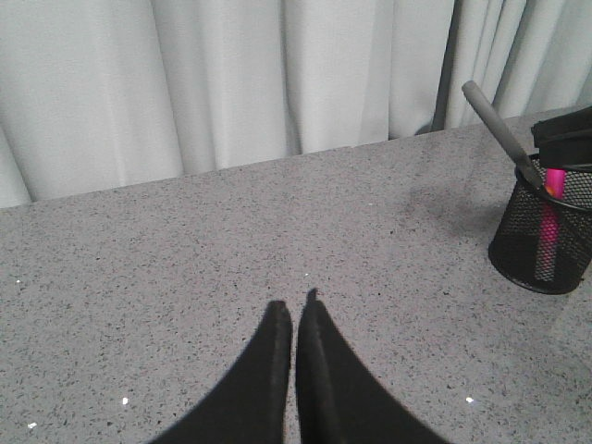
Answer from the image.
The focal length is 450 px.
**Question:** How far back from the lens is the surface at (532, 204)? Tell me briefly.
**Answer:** Estimated at 37 centimeters.

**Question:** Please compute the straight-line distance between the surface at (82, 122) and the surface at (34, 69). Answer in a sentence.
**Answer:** My estimate is 6 centimeters.

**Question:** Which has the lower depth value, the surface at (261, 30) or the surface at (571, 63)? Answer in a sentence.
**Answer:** It's the surface at (261, 30).

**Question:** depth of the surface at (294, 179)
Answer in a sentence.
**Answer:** The camera is 53 centimeters from the surface at (294, 179).

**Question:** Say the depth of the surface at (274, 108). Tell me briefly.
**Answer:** Maybe 55 centimeters.

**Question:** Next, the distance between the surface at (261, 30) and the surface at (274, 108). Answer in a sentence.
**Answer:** I get 9 centimeters.

